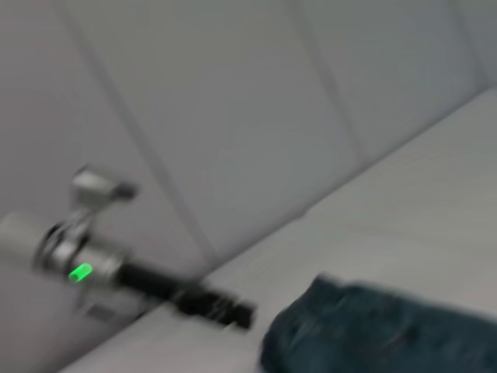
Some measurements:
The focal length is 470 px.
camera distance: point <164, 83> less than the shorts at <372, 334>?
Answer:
Nope
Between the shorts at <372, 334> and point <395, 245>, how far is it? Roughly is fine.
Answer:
~202 mm
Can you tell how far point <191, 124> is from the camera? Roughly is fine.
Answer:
~785 mm
